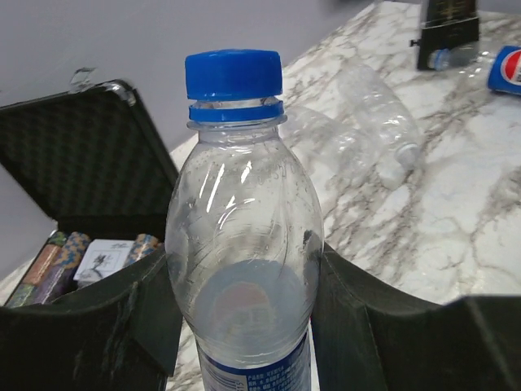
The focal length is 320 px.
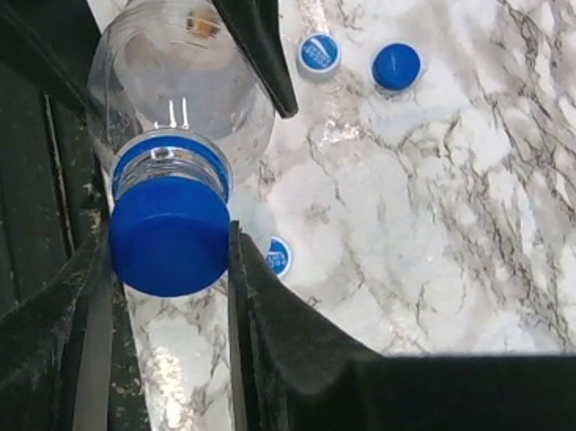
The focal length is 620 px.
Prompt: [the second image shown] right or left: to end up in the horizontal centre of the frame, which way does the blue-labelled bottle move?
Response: right

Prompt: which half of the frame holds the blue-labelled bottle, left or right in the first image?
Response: right

